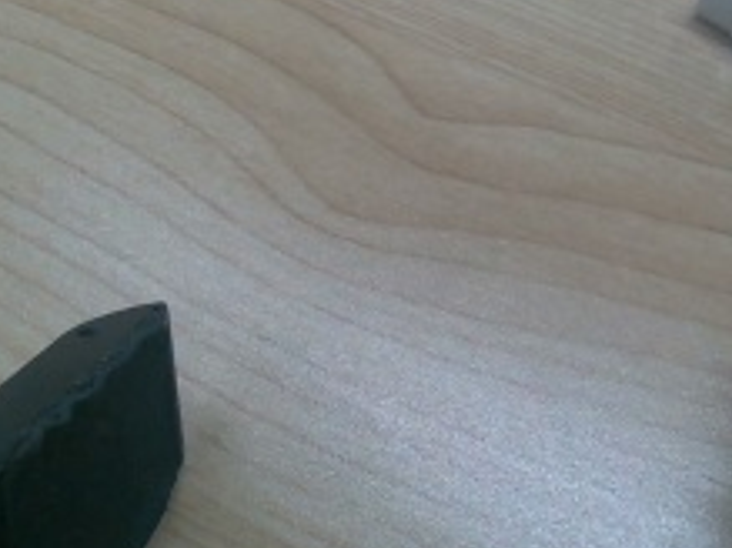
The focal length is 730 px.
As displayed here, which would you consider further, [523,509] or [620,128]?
[620,128]

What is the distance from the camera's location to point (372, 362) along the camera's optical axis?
0.107 m

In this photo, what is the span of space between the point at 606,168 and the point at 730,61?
0.117 ft

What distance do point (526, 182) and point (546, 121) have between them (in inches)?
0.54

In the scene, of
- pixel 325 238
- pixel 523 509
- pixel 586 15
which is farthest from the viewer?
pixel 586 15

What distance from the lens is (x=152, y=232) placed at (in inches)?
4.77

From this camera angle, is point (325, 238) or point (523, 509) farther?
point (325, 238)

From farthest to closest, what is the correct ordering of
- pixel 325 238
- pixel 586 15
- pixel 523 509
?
pixel 586 15 → pixel 325 238 → pixel 523 509

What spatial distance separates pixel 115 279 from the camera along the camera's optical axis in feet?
0.384

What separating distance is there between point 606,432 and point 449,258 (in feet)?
0.117

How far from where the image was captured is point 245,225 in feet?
0.395

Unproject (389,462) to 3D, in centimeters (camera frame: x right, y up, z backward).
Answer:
(0.3, -2.6, -9.9)

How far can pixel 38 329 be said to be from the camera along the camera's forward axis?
114 millimetres

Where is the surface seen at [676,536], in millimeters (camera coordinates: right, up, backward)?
(41, -34, -91)

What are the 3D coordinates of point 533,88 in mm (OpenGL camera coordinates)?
(30, 34, -130)

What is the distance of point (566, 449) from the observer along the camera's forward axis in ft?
0.321

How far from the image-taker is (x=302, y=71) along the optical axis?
13.6 centimetres

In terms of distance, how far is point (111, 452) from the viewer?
0.241 feet

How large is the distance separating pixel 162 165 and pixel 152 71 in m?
0.022

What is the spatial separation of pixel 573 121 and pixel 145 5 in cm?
8.7

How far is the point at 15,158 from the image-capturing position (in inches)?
5.16

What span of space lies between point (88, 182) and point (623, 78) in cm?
9.6

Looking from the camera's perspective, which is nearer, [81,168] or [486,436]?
[486,436]
